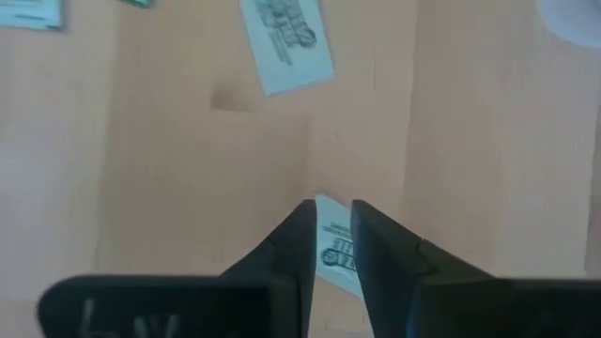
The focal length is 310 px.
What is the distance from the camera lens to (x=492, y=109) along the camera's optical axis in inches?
5.72

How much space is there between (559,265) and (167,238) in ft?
0.608

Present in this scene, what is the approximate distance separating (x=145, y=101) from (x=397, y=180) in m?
0.122

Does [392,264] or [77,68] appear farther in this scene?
[77,68]

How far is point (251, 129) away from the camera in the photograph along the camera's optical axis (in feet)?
0.457

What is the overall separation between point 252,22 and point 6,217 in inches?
5.53

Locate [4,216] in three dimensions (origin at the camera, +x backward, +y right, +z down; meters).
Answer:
(-0.134, -0.132, 0.021)

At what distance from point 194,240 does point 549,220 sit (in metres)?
0.168

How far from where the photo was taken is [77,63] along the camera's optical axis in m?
0.137

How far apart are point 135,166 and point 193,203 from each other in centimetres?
3.1

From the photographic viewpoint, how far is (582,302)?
3.3 centimetres

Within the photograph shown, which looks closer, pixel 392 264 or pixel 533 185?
pixel 392 264

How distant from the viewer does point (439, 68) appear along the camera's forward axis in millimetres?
144

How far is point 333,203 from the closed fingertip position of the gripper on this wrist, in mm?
31

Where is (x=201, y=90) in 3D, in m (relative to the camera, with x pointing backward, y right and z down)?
(-0.139, -0.046, -0.036)

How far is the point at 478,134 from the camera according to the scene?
5.69 inches

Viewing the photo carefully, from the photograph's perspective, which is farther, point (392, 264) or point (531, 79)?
point (531, 79)

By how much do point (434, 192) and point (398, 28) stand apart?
80 millimetres

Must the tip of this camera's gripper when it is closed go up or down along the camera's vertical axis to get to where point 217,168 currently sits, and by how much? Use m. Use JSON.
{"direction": "up", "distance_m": 0.019}

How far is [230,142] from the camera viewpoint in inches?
5.46

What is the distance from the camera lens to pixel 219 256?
0.137m

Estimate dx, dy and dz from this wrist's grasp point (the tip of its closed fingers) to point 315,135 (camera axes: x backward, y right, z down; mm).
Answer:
(-32, -4, -34)

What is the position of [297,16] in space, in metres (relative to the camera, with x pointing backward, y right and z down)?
(-0.141, -0.002, -0.071)

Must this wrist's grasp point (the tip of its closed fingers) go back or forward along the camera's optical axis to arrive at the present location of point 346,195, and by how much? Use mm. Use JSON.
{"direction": "forward", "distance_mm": 32}

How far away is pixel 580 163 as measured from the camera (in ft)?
0.481
